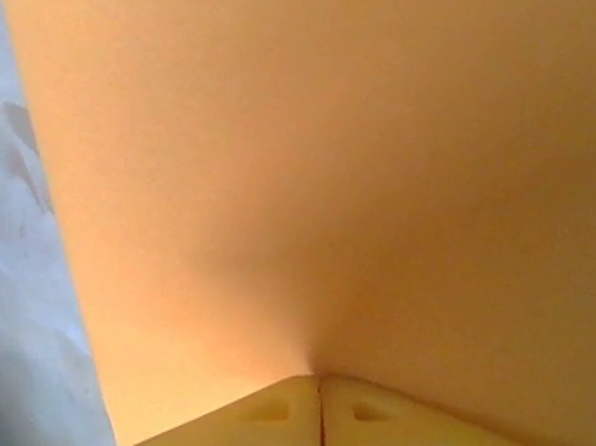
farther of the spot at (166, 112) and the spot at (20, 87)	The spot at (20, 87)
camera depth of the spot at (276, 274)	3.7 inches
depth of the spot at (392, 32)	2.7 inches
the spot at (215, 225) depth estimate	4.0 inches
